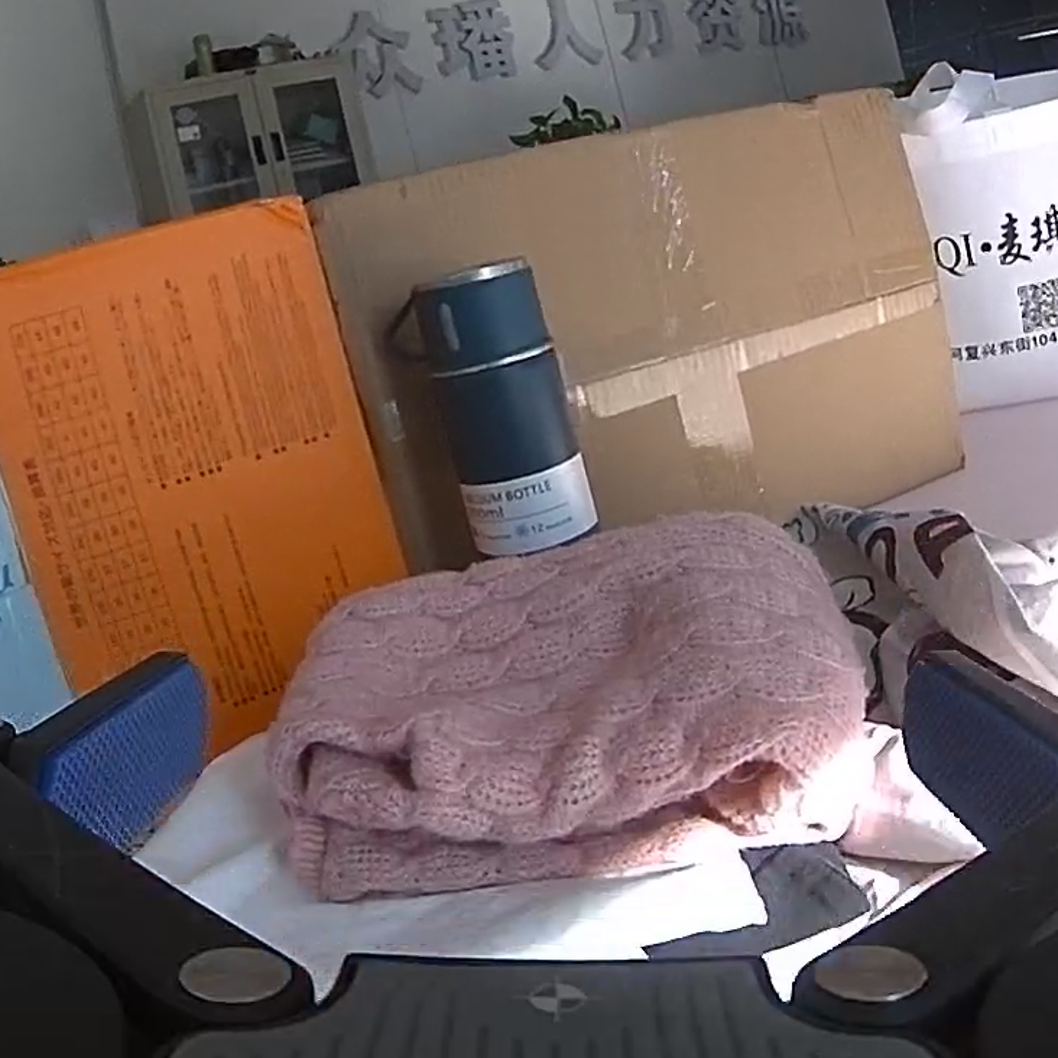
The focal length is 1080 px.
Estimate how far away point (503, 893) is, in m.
0.33
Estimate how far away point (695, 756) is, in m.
0.32
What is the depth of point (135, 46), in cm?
392.2
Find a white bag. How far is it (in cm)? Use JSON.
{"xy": [1034, 252], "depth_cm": 81.3}
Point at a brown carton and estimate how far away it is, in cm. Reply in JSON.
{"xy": [658, 310], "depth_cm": 66.3}
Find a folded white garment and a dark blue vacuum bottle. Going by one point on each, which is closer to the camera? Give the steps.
Folded white garment: at (499, 902), depth ≈ 32.5 cm
Dark blue vacuum bottle: at (506, 411), depth ≈ 54.7 cm
Comparison: 32.5 < 54.7
Closer: folded white garment
